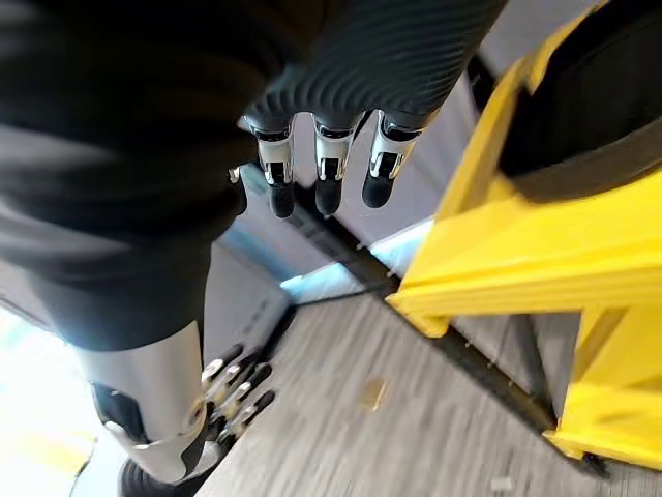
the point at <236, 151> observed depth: 6 cm
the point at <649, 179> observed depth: 24 cm
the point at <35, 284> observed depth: 7 cm
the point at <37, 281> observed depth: 6 cm
